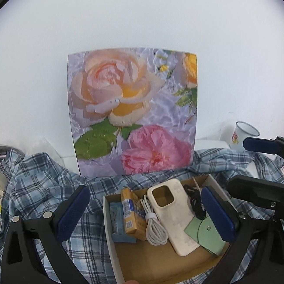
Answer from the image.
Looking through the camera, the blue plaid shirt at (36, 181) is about 9.0 inches away.
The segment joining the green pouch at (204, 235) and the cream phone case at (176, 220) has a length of 2.5 inches.
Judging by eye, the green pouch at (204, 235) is 6.9 inches from the camera.
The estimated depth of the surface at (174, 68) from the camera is 10.4 inches.
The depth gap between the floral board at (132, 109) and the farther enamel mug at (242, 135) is 3.6 inches.
